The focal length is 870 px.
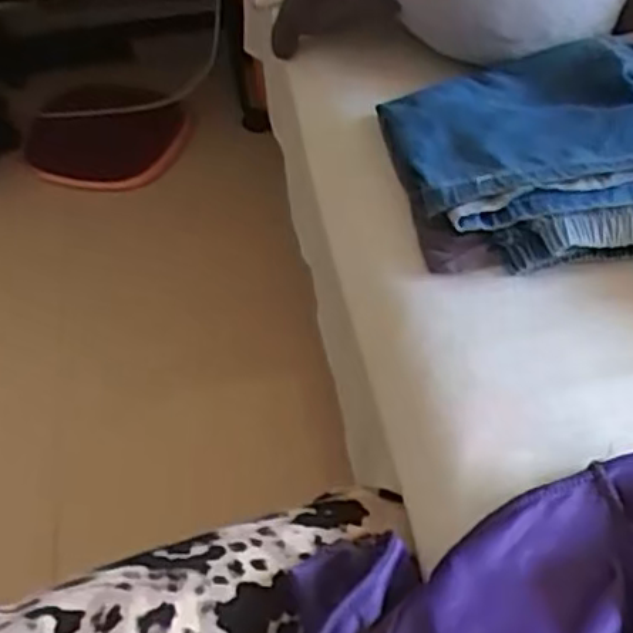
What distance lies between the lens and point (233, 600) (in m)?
0.49

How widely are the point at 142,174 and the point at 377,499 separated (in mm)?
1069

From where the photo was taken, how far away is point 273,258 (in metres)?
1.63

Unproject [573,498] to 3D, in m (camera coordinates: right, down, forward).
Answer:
(0.143, 0.101, 0.482)

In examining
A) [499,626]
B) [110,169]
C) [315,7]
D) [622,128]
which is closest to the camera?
[499,626]

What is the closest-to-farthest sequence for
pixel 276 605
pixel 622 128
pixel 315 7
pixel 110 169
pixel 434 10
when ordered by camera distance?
pixel 276 605, pixel 622 128, pixel 434 10, pixel 315 7, pixel 110 169

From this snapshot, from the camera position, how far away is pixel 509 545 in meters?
0.47

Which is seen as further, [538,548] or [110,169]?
[110,169]

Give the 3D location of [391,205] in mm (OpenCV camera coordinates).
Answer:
(61, -90, 697)

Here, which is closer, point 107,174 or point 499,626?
point 499,626

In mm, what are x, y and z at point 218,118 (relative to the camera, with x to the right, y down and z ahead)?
(-179, -361, 1575)

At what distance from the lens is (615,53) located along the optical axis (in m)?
0.64

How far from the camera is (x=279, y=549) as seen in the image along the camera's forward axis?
0.52 meters

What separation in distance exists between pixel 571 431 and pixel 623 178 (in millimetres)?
180

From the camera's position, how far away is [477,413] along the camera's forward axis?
20.60 inches

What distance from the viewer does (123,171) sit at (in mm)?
1522

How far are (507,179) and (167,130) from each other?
992 millimetres

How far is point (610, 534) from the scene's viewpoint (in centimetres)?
46.1

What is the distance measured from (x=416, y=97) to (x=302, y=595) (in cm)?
37.4

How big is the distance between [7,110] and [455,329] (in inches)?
49.91

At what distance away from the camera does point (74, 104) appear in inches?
60.63

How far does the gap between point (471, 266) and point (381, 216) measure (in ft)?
0.45

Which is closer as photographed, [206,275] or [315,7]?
[315,7]
